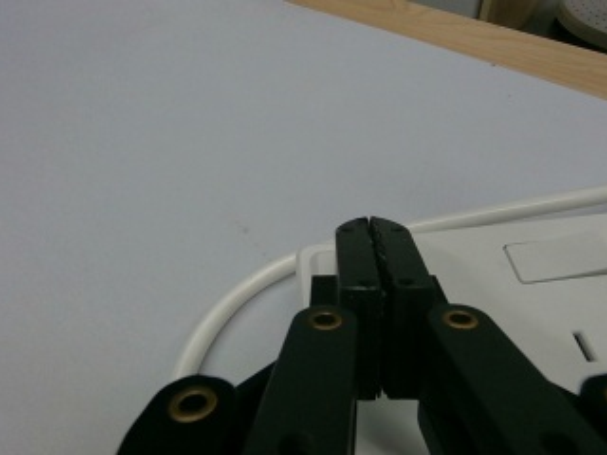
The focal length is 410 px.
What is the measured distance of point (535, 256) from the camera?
11.3cm

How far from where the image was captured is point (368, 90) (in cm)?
22.1

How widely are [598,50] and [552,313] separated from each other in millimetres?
1658

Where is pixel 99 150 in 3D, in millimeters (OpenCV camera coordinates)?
(-98, -37, 205)

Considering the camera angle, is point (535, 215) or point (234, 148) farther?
point (234, 148)

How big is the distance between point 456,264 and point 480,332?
0.046 m

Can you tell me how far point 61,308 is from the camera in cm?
14.8

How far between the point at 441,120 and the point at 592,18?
157.1cm

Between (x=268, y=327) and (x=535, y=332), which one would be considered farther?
(x=268, y=327)

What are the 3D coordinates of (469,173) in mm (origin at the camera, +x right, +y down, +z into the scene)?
(72, -24, 175)

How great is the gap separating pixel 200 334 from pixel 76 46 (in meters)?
0.240

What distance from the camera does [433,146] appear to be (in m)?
0.187

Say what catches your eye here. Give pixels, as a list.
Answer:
- white cable (243,300)

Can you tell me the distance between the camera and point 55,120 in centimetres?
22.4

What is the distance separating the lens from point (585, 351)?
9.8 cm

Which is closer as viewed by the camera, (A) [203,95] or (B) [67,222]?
(B) [67,222]

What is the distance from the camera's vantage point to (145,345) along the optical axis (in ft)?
0.446

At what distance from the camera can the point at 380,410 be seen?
0.092 meters
